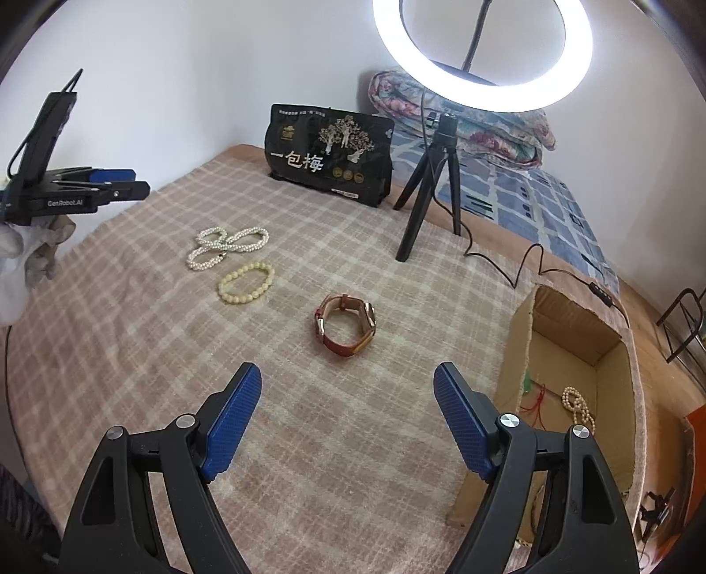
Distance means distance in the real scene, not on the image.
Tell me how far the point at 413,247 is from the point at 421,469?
0.912ft

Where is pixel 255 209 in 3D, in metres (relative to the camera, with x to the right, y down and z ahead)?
(-0.142, -0.130, 0.393)

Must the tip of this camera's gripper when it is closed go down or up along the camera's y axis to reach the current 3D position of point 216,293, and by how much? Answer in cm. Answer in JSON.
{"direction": "up", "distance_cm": 3.6}

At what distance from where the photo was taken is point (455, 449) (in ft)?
0.610

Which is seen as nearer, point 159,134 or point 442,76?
point 442,76

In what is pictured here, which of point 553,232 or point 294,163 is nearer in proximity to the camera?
point 294,163

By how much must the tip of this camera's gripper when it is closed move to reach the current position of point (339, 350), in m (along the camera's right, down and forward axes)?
(-0.008, 0.014, 0.109)

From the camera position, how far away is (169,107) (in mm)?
354

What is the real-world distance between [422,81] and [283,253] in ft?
0.911

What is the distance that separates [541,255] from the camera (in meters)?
0.393

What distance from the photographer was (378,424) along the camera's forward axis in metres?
0.201

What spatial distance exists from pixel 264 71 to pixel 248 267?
56.7cm

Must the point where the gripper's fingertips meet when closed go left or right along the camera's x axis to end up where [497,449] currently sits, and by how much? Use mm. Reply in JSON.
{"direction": "right", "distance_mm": 43}

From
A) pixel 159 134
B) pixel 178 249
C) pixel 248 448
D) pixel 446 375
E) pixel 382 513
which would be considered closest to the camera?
pixel 446 375

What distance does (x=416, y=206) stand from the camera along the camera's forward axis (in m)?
0.333

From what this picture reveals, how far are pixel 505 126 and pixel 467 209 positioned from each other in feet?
1.881

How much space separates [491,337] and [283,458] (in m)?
0.242

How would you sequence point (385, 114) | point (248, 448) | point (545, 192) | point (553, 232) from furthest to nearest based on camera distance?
point (385, 114) > point (545, 192) > point (553, 232) > point (248, 448)

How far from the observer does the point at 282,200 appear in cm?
42.1

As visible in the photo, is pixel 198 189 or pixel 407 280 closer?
pixel 407 280

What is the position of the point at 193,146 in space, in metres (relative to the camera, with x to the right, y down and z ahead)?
(-0.334, -0.321, 0.462)

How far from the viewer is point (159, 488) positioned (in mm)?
135

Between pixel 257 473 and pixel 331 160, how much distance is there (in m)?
0.434

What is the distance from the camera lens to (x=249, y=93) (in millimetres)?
500

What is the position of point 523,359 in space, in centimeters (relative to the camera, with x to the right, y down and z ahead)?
(14.4, 5.4, 18.3)

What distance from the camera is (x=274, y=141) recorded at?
0.429 meters

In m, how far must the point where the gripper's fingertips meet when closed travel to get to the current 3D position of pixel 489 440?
0.078
